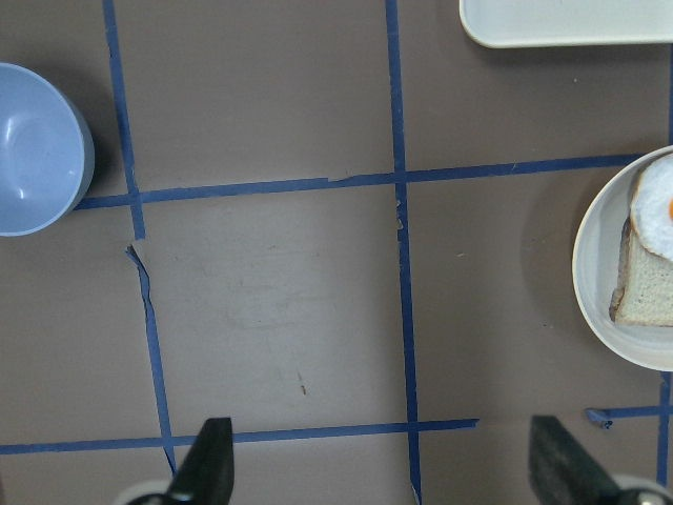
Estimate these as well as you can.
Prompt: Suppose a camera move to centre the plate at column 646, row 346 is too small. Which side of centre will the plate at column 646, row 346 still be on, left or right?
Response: right

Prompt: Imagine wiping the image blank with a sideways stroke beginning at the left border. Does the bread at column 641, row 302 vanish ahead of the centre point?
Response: no

